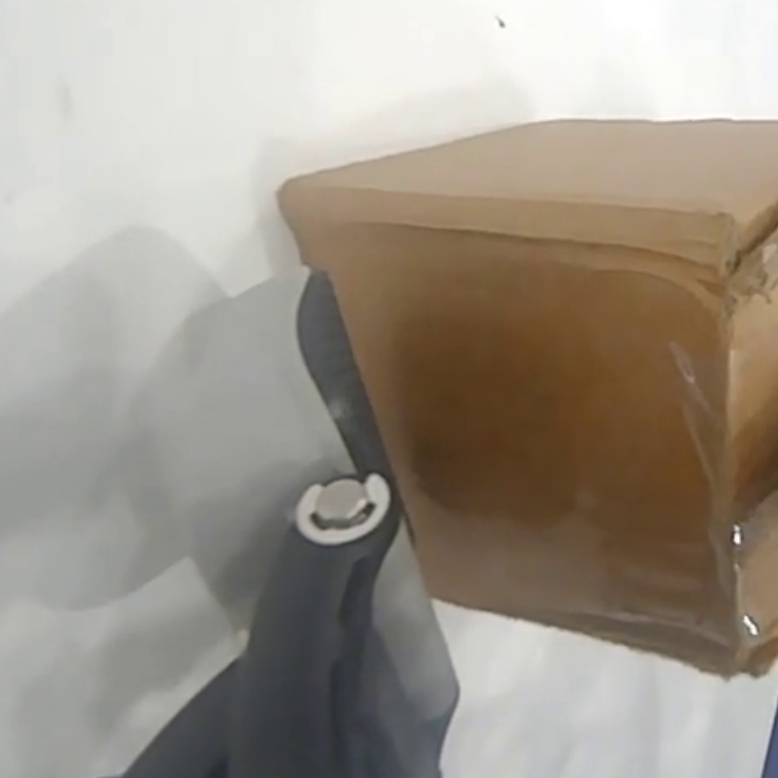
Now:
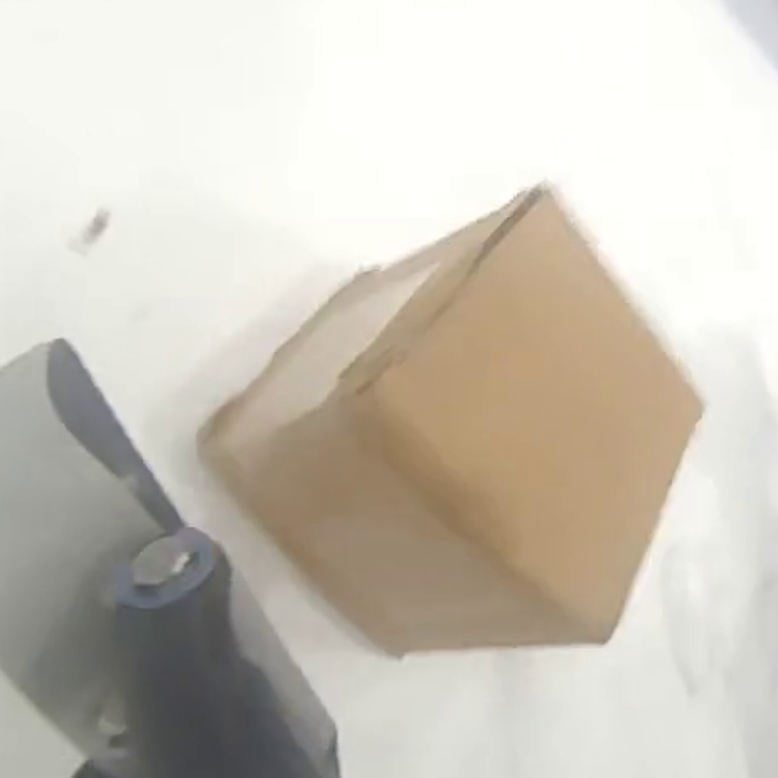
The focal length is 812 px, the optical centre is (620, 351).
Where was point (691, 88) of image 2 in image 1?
out of view
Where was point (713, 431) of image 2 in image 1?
hidden
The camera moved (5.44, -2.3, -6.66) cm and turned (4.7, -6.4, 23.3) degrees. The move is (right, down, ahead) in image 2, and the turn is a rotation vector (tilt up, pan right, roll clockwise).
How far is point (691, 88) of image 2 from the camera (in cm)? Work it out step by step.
In image 1: out of view, so can't triangulate
Depth by eye ≈ 52.7 cm
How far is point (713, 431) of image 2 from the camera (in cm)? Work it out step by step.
In image 1: hidden, so can't triangulate
Depth by eye ≈ 41.6 cm
